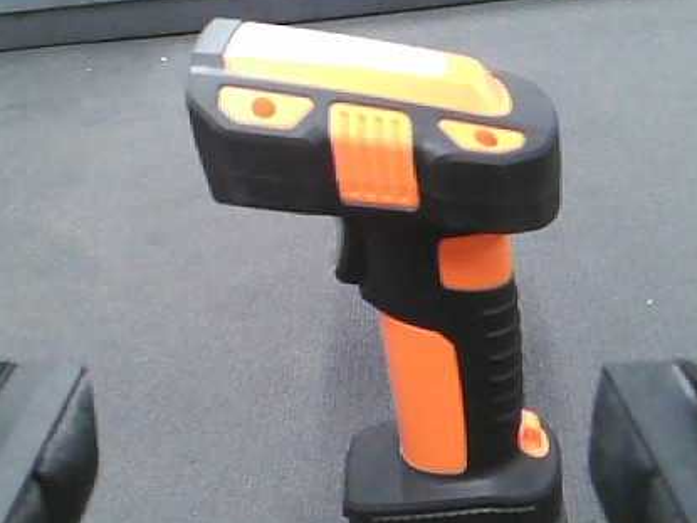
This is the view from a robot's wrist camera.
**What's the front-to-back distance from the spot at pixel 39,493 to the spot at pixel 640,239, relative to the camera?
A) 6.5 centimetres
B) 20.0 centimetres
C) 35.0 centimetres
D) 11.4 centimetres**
C)

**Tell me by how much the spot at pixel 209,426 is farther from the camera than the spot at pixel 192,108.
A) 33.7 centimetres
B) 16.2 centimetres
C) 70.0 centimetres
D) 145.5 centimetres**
B)

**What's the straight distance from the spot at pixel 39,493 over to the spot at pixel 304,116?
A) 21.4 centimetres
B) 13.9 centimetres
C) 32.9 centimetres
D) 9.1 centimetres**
B)

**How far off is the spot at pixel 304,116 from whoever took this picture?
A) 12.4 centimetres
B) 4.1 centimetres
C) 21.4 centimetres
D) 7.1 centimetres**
C)

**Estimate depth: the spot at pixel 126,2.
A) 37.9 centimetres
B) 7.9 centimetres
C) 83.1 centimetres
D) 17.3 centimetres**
C)

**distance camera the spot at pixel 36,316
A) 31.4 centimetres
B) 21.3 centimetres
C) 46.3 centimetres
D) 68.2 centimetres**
C)

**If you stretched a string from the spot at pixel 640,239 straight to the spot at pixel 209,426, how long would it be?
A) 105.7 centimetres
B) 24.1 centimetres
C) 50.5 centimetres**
B)

